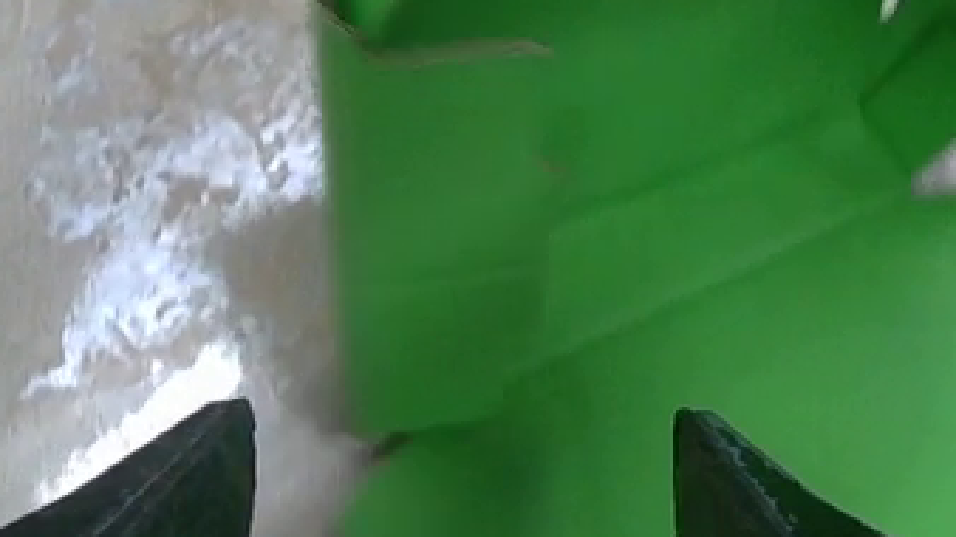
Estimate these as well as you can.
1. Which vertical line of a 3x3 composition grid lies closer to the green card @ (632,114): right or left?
Right.
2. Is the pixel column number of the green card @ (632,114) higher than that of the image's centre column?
Yes.
